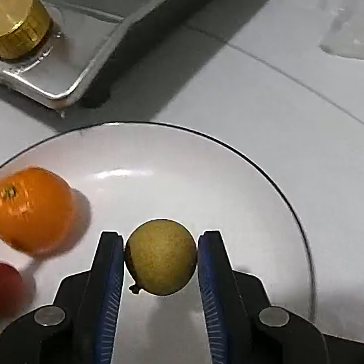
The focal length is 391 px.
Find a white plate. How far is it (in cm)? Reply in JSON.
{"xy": [266, 182], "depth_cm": 17.6}
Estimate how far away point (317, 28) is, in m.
0.315
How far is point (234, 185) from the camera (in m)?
0.186
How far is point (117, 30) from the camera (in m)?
0.199
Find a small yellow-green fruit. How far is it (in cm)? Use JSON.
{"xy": [160, 256], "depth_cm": 11.4}
